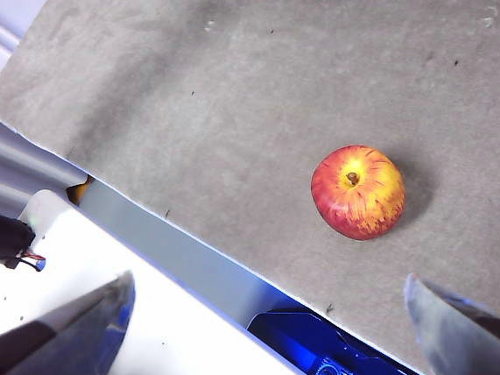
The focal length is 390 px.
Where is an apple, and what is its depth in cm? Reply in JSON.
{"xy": [358, 192], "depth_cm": 29.0}
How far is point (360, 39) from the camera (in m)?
0.411
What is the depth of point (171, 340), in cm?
39.1
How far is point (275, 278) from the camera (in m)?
0.367
